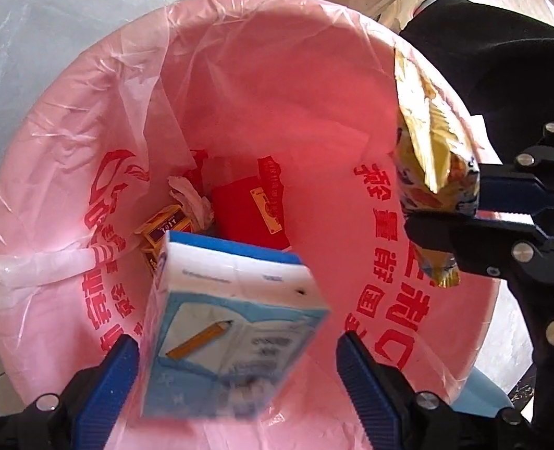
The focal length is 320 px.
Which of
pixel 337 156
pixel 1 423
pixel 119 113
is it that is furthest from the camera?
pixel 337 156

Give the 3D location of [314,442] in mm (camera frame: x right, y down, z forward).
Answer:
(27, 136, 169)

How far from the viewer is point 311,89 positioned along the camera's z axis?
17.3cm

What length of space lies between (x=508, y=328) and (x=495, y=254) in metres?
0.771

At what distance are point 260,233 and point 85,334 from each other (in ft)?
0.681

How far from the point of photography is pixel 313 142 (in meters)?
0.241

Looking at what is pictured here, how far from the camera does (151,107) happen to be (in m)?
0.136

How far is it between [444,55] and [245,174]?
27.1cm

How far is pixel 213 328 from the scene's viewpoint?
0.097m

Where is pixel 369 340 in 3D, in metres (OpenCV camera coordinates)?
(0.071, 0.085, 0.223)

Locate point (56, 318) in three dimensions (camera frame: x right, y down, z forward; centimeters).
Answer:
(-10.0, 4.1, 11.7)

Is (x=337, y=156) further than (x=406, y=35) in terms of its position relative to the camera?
No

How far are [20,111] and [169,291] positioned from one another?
1.253 ft

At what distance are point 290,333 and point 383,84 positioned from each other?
0.418 feet

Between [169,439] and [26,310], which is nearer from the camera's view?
[26,310]

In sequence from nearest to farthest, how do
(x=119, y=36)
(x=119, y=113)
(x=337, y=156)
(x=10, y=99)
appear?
(x=119, y=36) → (x=119, y=113) → (x=337, y=156) → (x=10, y=99)

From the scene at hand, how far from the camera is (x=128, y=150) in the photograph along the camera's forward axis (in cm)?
15.9

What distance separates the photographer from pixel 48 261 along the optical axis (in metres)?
0.107

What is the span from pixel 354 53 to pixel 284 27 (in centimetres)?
3.6

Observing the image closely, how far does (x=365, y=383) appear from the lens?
3.37 inches

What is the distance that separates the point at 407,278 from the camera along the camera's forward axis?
8.71 inches

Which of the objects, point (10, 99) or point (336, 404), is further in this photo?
point (10, 99)

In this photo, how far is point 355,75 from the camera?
0.148 metres
